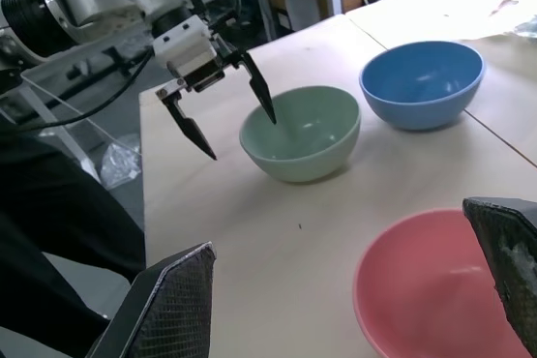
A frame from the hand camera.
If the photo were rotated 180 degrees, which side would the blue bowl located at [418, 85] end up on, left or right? left
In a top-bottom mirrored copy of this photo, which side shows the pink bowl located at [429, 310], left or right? right
